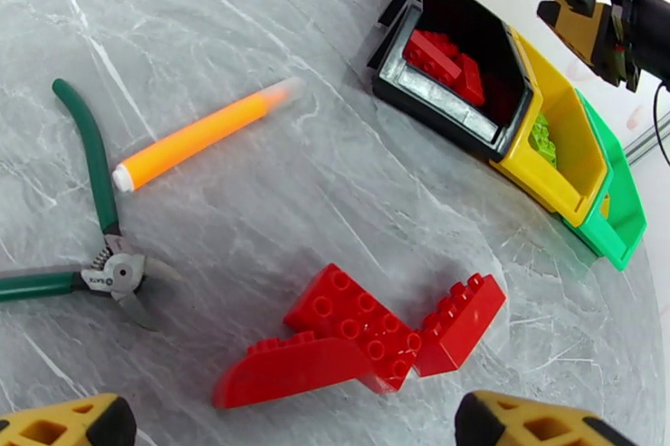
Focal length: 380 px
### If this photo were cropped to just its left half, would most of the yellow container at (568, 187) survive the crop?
no

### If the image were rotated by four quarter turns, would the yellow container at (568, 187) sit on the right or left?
right

